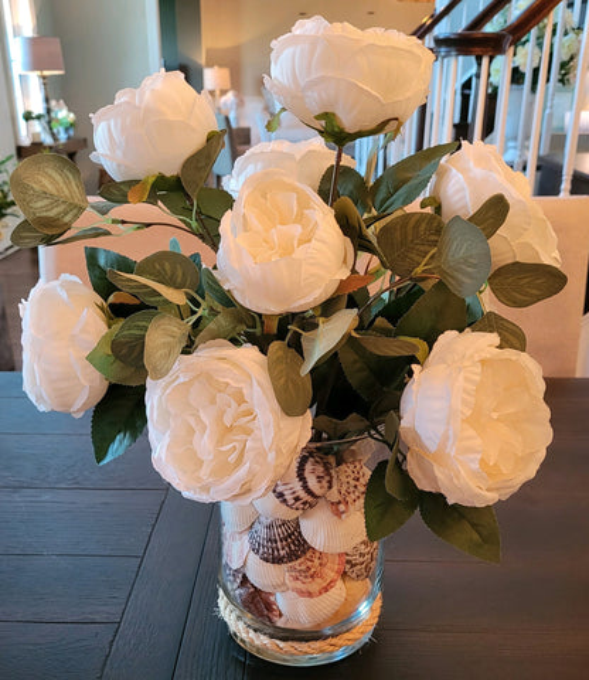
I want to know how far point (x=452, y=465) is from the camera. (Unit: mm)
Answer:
About 686 mm.
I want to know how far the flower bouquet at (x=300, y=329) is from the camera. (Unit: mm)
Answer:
About 738 mm.
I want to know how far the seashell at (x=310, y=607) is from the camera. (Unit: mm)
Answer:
About 855 mm.
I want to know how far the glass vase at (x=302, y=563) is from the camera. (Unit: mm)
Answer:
About 847 mm.
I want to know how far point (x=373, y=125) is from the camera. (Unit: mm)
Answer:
About 735 mm.
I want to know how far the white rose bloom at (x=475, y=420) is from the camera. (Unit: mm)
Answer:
About 708 mm.
